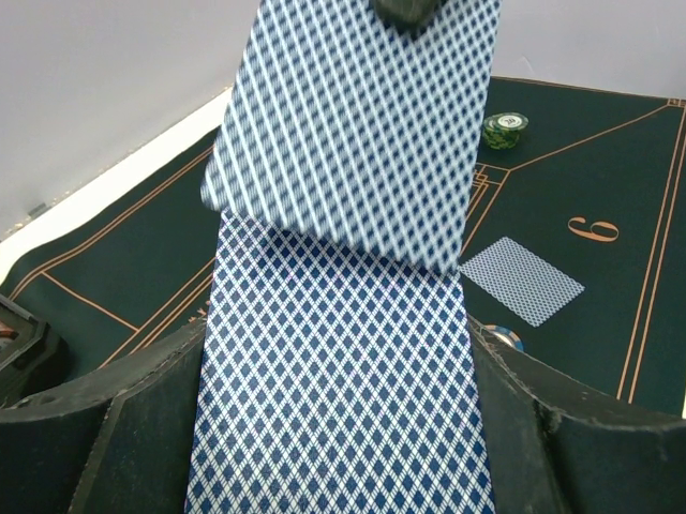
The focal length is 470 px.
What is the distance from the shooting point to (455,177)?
116mm

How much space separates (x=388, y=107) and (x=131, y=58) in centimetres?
65.5

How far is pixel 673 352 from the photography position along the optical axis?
32.5 centimetres

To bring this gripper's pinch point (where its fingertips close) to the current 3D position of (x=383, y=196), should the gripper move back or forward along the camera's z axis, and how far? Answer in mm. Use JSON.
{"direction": "back", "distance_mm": 37}

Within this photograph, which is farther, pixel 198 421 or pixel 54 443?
pixel 198 421

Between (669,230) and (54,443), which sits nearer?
(54,443)

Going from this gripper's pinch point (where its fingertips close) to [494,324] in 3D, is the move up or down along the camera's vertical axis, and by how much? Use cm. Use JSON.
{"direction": "down", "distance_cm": 3.6}

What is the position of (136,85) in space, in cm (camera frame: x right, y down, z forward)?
(-29.2, -24.4, 66.6)

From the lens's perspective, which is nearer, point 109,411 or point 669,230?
point 109,411

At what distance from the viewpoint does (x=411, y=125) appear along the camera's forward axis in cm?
11.5

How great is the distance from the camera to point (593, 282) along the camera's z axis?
0.381 m

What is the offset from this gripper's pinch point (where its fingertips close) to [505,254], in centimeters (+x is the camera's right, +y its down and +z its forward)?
(14.8, -2.1, 26.8)

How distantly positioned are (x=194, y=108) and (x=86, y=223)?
298 millimetres

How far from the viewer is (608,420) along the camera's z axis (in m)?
0.061

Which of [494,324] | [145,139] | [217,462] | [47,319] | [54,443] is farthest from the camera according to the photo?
[145,139]

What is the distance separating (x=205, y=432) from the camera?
9.9 centimetres

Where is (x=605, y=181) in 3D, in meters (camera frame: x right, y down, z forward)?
(0.271, -0.078, 0.468)

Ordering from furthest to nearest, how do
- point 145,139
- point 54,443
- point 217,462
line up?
point 145,139 → point 217,462 → point 54,443

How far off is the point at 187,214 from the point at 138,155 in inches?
7.13

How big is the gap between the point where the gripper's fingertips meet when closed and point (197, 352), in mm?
52

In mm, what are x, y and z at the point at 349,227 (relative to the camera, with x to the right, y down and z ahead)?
(2, -7, 109)

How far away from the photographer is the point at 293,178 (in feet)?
0.358

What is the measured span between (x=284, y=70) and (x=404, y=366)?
76mm

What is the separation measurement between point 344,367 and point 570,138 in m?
0.527

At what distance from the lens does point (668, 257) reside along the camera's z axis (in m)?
0.388

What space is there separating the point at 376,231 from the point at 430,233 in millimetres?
14

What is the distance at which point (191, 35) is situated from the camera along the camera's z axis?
71.2 centimetres
